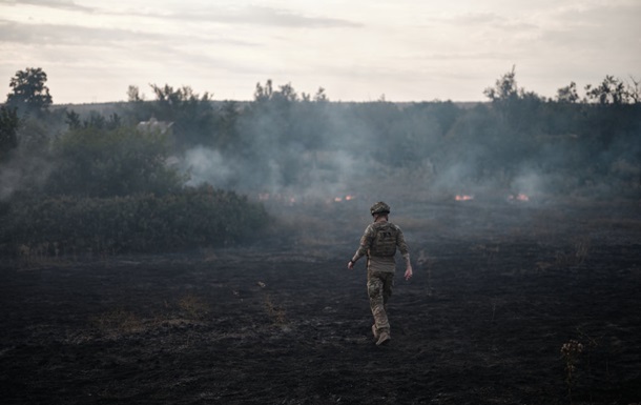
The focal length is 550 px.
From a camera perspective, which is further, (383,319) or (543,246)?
(543,246)

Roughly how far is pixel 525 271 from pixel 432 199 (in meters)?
16.3

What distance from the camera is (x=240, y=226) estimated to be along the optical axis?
19.4m

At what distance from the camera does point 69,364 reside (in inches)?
298

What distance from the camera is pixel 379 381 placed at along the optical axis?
6.80 m

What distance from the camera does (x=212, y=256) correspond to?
16.5 m

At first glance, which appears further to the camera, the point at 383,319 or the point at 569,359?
the point at 383,319

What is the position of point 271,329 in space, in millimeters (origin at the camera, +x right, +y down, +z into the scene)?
(-820, 2133, 9234)

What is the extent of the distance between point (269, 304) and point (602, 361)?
592 centimetres

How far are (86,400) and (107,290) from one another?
6.10 metres

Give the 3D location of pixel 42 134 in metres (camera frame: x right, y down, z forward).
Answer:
(-11.51, -2.83, 22.80)

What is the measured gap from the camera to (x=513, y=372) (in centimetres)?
696

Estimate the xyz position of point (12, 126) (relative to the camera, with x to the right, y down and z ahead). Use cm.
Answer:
(-1099, -270, 1961)

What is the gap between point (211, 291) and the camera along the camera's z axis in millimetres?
12148

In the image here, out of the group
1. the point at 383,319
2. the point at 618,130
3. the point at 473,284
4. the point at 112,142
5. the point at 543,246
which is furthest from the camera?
the point at 618,130

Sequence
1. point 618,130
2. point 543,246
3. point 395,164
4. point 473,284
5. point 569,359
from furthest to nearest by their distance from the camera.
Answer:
1. point 395,164
2. point 618,130
3. point 543,246
4. point 473,284
5. point 569,359

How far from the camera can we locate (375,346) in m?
8.23

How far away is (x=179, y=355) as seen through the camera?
7.96 meters

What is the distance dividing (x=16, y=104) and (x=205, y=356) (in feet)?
151

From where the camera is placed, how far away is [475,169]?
37.8m

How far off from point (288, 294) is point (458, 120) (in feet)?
114

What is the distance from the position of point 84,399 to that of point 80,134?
55.8 feet

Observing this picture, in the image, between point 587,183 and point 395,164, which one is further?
point 395,164
